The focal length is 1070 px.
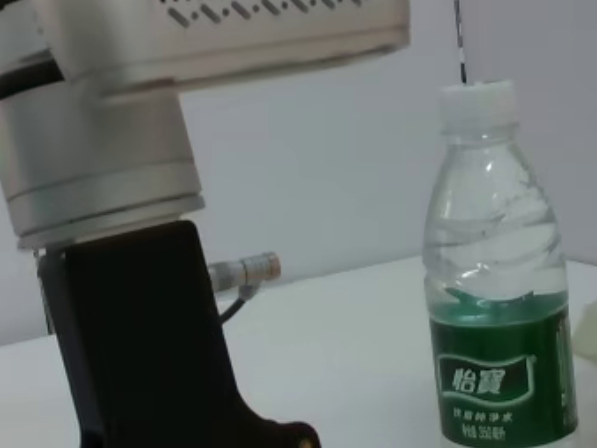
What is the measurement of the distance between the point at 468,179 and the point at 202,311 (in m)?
0.168

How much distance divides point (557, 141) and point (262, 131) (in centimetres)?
25.3

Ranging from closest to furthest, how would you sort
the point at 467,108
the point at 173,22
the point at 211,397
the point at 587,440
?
1. the point at 173,22
2. the point at 211,397
3. the point at 467,108
4. the point at 587,440

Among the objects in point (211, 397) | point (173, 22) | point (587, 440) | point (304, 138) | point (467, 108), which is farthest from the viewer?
point (304, 138)

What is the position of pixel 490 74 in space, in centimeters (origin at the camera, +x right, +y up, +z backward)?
(17.3, 13.5, -96.5)

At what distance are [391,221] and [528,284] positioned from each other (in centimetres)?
56.7

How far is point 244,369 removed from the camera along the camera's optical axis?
0.709 metres

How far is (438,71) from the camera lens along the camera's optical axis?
3.261 ft

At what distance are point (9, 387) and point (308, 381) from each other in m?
0.215

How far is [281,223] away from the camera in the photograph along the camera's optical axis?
0.952 m

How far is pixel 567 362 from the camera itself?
1.446ft

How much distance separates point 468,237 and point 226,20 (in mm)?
194

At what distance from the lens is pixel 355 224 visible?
0.980m

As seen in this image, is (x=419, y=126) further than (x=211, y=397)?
Yes

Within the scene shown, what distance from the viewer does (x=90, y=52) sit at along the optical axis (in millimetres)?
258

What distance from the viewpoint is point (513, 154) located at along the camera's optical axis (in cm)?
43.6

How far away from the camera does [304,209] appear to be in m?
0.959

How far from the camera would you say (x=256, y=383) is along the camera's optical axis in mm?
675

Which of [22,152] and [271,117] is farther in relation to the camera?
[271,117]

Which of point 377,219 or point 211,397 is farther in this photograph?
point 377,219

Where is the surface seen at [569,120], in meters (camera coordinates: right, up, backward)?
(0.221, 0.084, -0.868)

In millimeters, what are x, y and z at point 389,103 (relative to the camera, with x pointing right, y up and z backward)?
(83, 111, -979)
